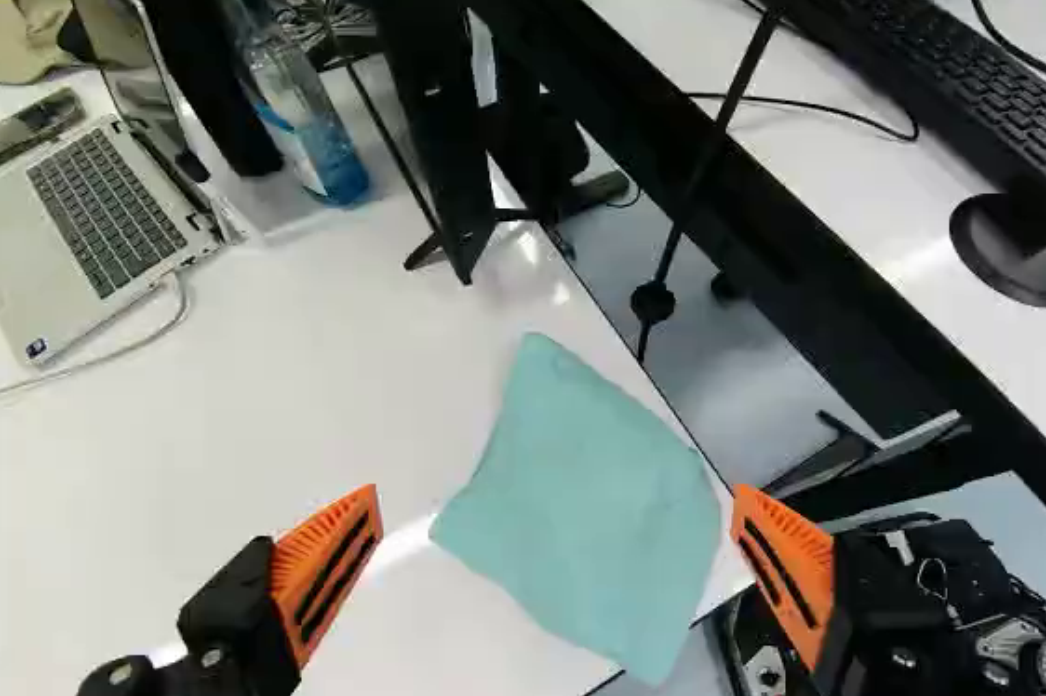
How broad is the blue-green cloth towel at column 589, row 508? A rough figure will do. 8 inches
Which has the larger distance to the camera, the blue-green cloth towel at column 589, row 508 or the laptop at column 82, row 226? The laptop
